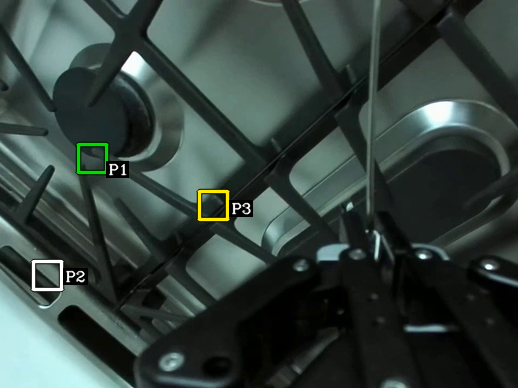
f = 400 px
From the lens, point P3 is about 13.1 inches away.
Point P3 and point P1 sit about 6.7 inches from each other.
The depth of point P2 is 16.7 inches.
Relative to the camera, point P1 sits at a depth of 16.9 inches.
